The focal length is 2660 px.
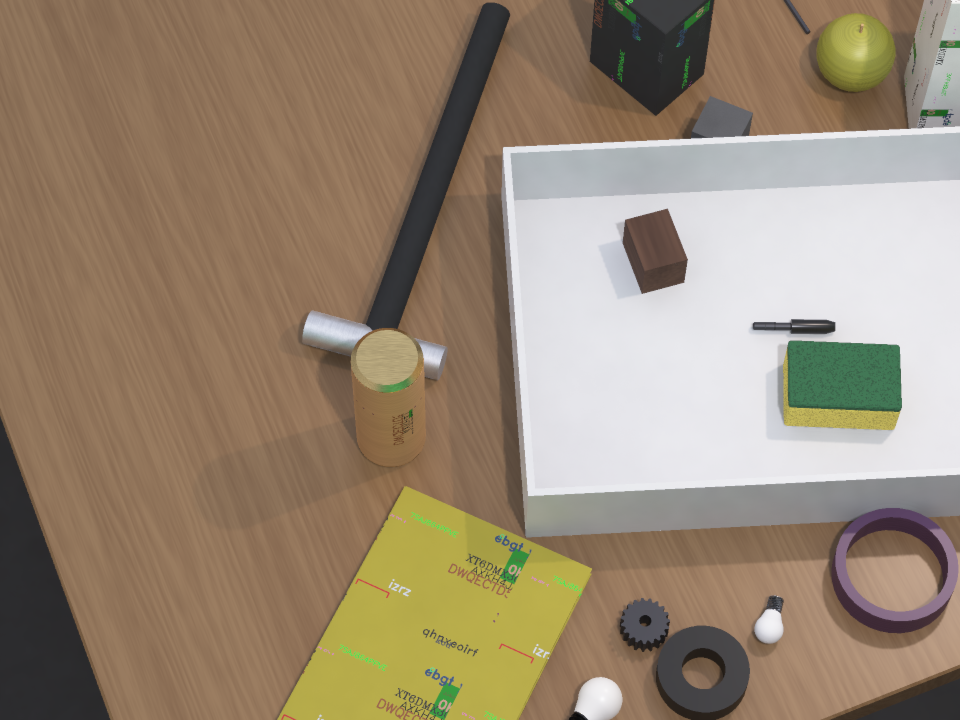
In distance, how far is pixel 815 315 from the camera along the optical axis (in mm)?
2093

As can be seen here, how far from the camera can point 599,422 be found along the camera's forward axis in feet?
6.72

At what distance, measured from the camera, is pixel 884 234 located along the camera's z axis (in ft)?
6.98

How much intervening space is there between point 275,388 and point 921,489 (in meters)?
0.50

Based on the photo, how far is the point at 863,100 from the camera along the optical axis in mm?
2190

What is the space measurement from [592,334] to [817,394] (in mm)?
186

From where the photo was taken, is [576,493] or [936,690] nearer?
[576,493]

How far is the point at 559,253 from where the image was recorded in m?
2.12

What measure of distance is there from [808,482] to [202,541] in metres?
0.46

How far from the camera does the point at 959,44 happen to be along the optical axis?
2036 mm

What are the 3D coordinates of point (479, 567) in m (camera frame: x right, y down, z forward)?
(0.000, 0.155, 1.983)

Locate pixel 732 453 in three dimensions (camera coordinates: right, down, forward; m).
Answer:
(0.193, 0.072, 2.037)

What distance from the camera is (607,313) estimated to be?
2.09 m

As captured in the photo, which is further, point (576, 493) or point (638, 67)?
point (638, 67)

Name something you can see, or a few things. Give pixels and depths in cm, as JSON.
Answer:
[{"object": "hammer", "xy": [422, 204], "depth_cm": 211.2}, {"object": "plug", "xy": [799, 326], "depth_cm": 207.6}]

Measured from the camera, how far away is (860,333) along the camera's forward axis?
2.09 meters

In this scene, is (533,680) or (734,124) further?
(734,124)

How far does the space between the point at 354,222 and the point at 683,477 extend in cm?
34.2
